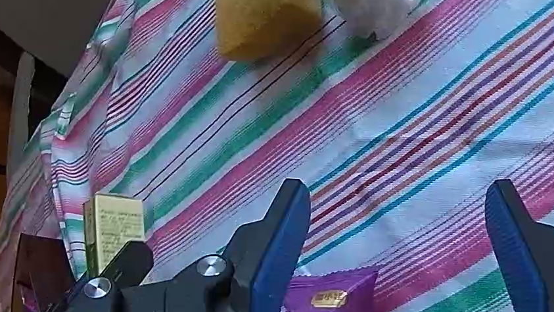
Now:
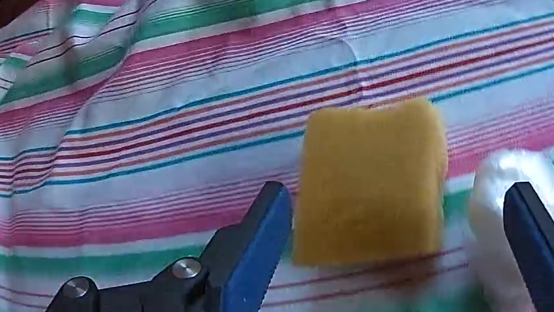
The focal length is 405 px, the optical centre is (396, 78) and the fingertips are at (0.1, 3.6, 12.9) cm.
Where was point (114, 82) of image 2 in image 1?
[130, 46]
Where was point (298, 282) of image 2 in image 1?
[246, 90]
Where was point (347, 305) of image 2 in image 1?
[277, 88]
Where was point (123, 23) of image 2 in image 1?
[127, 14]
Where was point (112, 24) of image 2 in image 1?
[122, 18]
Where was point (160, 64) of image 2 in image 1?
[155, 19]
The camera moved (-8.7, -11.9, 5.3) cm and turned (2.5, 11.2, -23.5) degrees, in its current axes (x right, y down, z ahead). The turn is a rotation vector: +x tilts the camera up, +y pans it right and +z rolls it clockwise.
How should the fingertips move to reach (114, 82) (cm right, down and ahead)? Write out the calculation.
In image 1: (130, 46)
Lens distortion: too large to triangulate
Estimated depth: about 19.8 cm
Right of the camera: about -16.8 cm
Down from the camera: about 0.2 cm
Offset = (right, down, depth) - fingertips = (-16.8, 0.2, 19.8) - (0.1, 3.6, 12.9) = (-16.9, -3.4, 6.9) cm
Between the fingers? no
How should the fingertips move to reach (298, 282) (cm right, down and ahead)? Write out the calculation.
In image 1: (246, 90)
Lens distortion: too large to triangulate
Estimated depth: about 15.9 cm
Right of the camera: about -4.4 cm
Down from the camera: about 9.0 cm
Offset = (right, down, depth) - fingertips = (-4.4, 9.0, 15.9) - (0.1, 3.6, 12.9) = (-4.5, 5.4, 3.0) cm
Between the fingers? no
